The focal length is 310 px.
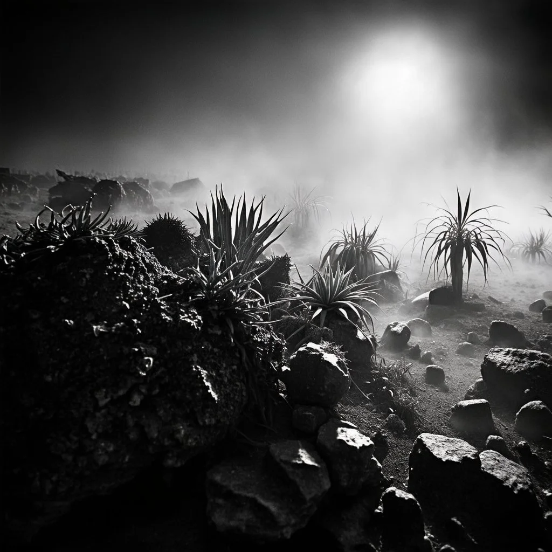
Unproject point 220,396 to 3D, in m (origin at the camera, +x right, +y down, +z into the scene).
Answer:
(-0.42, 0.91, 2.33)

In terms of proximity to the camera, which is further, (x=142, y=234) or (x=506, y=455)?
(x=142, y=234)

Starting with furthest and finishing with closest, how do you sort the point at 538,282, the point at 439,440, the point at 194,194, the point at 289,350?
1. the point at 194,194
2. the point at 538,282
3. the point at 289,350
4. the point at 439,440

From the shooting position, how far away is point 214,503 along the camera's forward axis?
2004mm

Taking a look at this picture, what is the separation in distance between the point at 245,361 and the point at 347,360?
1.96m

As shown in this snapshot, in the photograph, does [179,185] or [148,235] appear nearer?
[148,235]

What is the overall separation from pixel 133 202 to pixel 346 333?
14.9 metres

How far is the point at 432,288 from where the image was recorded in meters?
10.3

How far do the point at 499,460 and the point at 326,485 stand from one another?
175cm

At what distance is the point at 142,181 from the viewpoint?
24344 millimetres

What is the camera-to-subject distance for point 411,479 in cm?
269

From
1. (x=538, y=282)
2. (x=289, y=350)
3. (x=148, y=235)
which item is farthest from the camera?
(x=538, y=282)

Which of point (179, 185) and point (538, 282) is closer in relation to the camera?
point (538, 282)

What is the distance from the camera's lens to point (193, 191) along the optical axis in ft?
78.8

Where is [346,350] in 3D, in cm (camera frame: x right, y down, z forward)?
(98, 103, 428)

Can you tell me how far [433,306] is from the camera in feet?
25.7

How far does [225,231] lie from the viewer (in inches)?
190

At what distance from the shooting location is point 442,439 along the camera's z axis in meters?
2.82

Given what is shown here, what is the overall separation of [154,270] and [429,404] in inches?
146

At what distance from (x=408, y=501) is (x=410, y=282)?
10.4 meters

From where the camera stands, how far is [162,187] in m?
27.1

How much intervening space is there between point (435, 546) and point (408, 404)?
155 centimetres

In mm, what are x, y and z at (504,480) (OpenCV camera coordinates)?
(1860, 1663, 2496)
